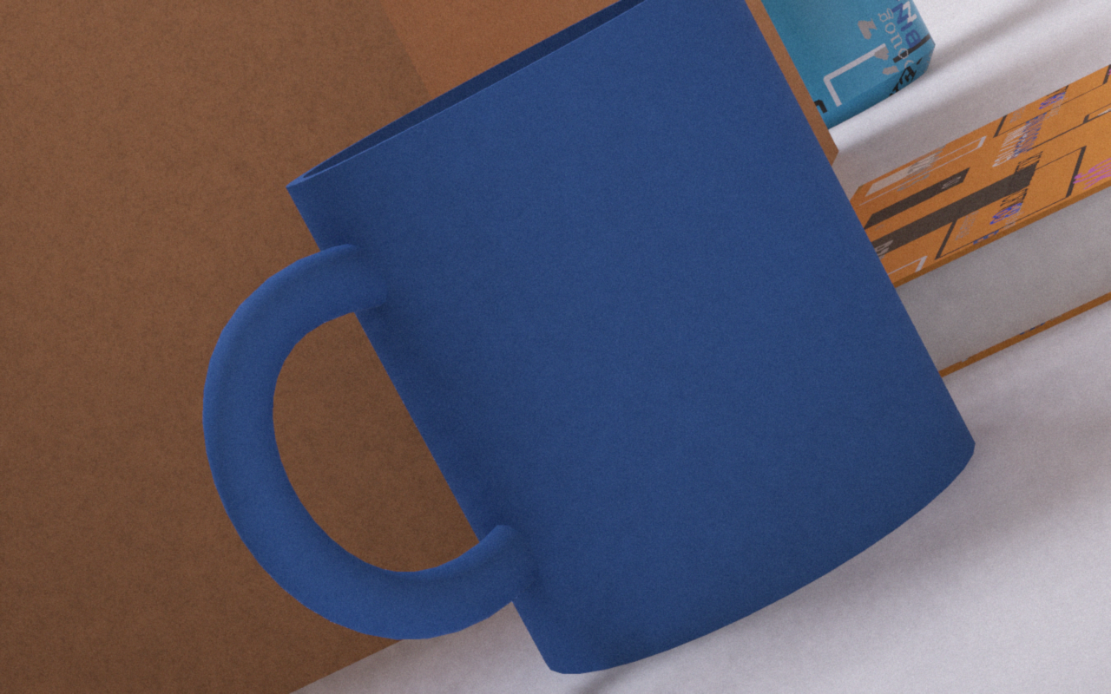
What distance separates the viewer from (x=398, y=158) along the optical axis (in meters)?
0.431

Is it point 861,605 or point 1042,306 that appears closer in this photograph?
point 861,605

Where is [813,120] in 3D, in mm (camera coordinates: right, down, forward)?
(77, -67, 901)

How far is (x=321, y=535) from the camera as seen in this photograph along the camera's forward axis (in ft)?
1.420

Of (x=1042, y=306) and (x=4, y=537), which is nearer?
(x=1042, y=306)

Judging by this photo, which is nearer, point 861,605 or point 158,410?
point 861,605

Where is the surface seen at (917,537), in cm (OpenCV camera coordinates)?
(5.1, 2.7, 43.0)

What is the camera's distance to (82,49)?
0.533 metres

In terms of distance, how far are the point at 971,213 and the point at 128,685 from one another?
0.177 metres

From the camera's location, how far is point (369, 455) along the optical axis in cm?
54.1

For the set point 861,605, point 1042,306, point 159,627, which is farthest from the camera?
point 159,627

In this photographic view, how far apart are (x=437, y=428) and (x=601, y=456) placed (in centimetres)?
3.0

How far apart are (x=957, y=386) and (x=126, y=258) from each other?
14.9 centimetres

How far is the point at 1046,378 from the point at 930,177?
5.64 inches

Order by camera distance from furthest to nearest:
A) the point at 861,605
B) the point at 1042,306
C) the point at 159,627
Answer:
the point at 159,627 → the point at 1042,306 → the point at 861,605

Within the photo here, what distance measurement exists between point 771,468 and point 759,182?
41 millimetres

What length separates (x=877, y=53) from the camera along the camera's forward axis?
98.2cm

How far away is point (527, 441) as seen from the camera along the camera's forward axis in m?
0.439

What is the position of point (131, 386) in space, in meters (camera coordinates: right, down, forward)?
(-0.076, 0.007, 0.546)

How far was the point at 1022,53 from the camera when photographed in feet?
3.009

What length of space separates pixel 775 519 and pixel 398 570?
12.7 cm

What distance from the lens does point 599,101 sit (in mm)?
428

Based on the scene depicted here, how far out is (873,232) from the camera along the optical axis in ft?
1.935
